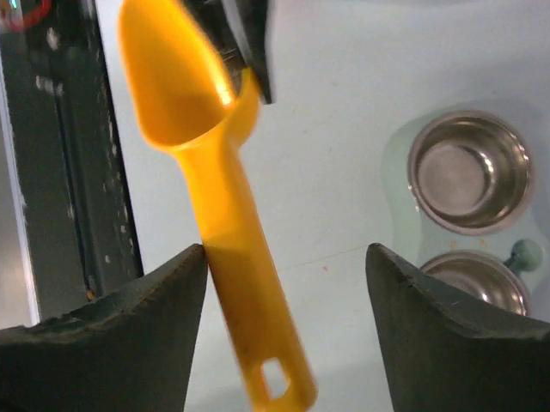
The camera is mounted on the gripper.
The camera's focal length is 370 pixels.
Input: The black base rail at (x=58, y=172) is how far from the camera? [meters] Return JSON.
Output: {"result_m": 0.444}
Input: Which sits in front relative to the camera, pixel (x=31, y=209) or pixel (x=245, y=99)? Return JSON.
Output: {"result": "pixel (x=245, y=99)"}
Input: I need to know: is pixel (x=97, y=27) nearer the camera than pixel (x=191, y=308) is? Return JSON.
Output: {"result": false}
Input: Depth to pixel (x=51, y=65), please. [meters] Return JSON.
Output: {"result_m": 0.456}
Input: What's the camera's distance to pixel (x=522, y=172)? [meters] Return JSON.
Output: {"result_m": 0.378}
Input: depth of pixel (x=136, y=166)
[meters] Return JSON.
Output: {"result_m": 0.445}
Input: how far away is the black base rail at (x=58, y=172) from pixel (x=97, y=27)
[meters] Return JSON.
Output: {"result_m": 0.184}
